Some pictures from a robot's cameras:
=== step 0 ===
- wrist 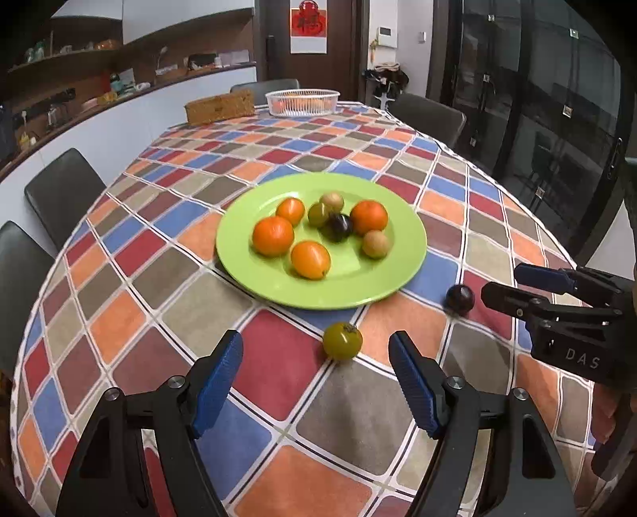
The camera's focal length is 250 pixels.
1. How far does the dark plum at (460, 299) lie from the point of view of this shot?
Around 183 mm
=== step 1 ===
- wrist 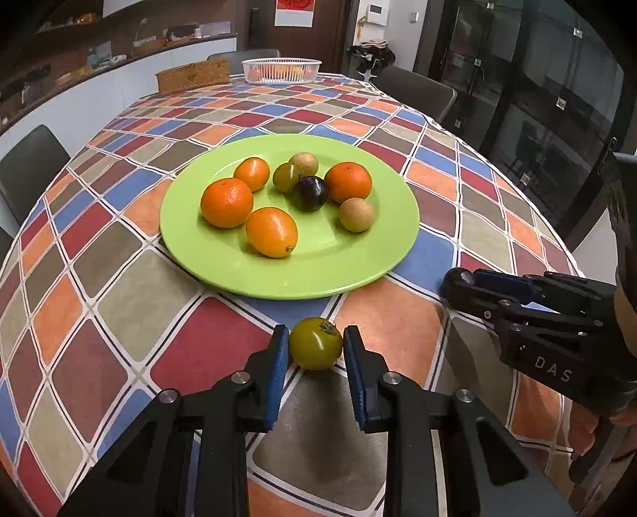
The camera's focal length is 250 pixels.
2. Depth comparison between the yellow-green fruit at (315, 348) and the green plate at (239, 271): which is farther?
The green plate
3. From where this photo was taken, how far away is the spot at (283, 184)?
Around 195 mm
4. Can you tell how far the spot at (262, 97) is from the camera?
Around 450 mm
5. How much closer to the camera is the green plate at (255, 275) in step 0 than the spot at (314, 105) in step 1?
218 mm
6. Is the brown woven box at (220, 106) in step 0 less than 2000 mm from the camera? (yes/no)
Yes
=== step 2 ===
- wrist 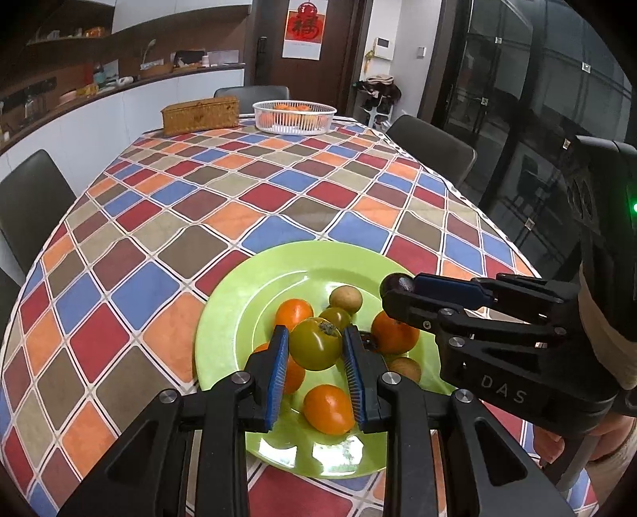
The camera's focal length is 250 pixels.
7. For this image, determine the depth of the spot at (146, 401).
Around 138 mm
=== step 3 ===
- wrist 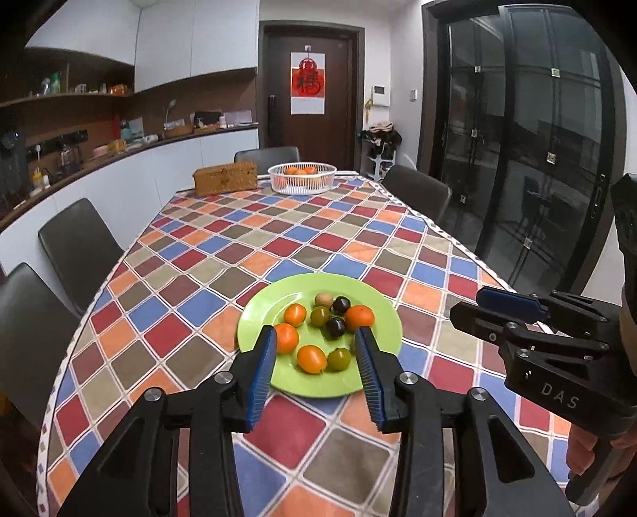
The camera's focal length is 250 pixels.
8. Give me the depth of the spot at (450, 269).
Around 459 mm
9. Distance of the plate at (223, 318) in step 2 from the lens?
Around 185 mm
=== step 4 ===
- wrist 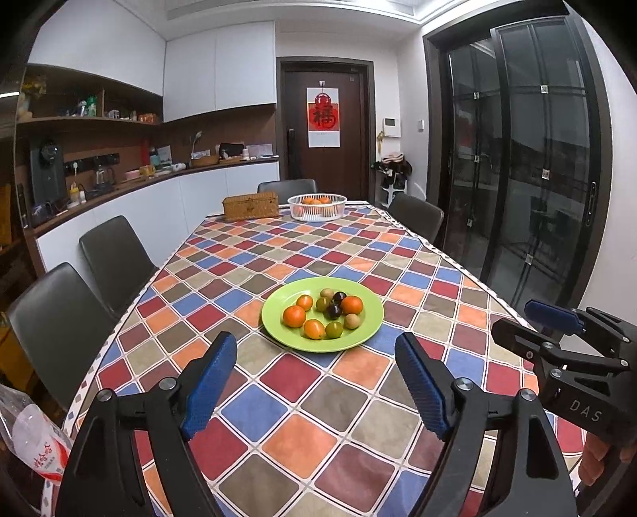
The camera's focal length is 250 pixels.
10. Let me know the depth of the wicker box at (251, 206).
Around 1038 mm
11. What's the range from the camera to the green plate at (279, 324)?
Around 407 mm
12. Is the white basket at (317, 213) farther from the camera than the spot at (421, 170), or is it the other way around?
The spot at (421, 170)
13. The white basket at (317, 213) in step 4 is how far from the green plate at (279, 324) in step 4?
Around 663 mm
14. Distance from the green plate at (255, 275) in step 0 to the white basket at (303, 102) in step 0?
Around 715 mm
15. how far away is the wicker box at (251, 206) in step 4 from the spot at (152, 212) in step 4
Around 853 mm
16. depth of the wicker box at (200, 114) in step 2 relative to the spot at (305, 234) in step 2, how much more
Around 279 mm
